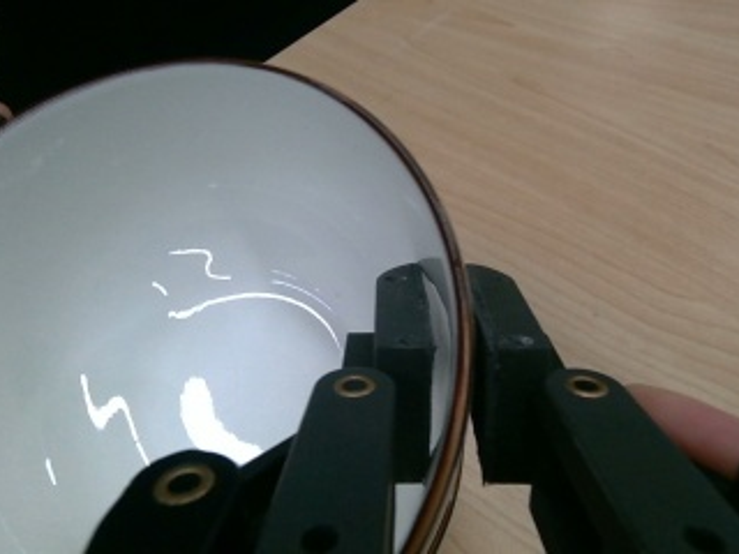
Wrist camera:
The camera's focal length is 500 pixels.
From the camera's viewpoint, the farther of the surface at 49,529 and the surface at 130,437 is the surface at 130,437.
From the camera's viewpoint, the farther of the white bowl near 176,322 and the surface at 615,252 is the surface at 615,252.
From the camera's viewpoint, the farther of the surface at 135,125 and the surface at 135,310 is the surface at 135,310.
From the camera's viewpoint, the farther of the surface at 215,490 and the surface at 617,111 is the surface at 617,111.
